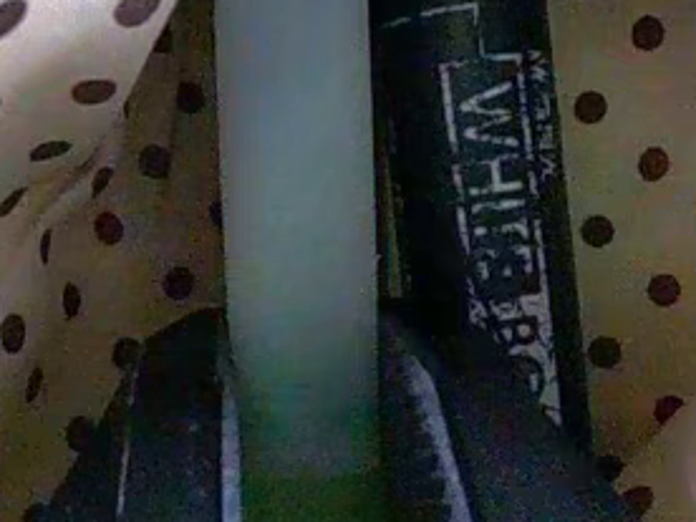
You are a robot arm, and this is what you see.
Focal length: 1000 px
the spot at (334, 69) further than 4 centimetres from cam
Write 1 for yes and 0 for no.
1
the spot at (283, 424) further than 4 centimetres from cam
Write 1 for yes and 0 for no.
1
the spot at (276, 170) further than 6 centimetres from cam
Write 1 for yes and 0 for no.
1
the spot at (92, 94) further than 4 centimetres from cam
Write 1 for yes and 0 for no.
1
